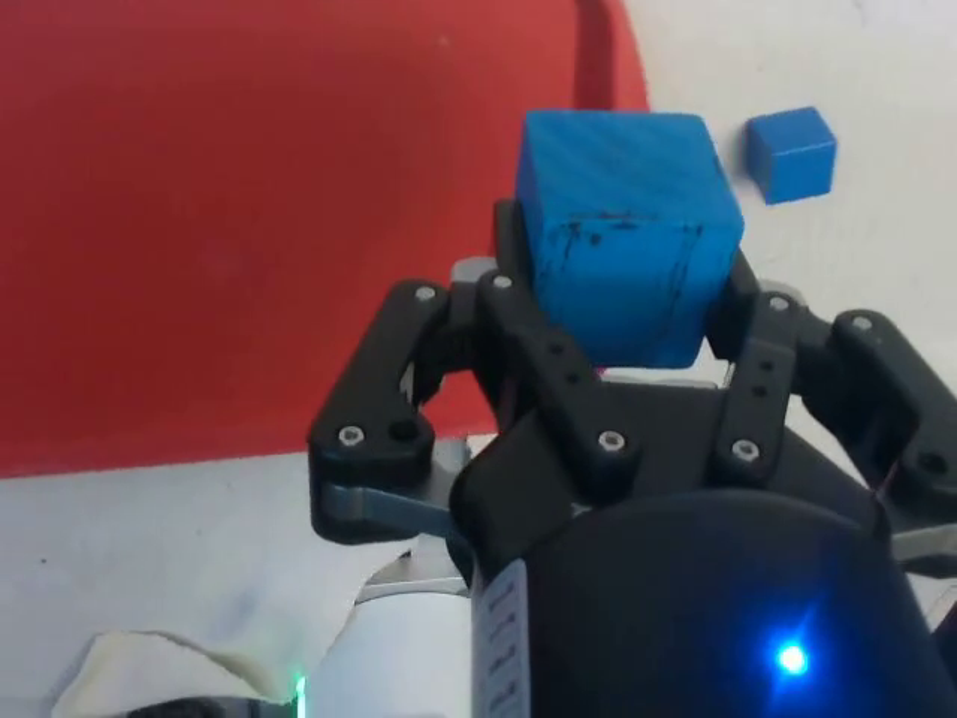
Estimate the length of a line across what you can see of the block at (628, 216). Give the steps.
Physical span ≈ 5.8 cm
Endpoints: (624, 365), (632, 112)
Apparent span = √((632 − 624)² + (365 − 112)²) = 253 px
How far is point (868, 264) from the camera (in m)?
0.479
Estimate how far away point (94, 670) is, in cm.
64.9
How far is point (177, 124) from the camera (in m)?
0.373
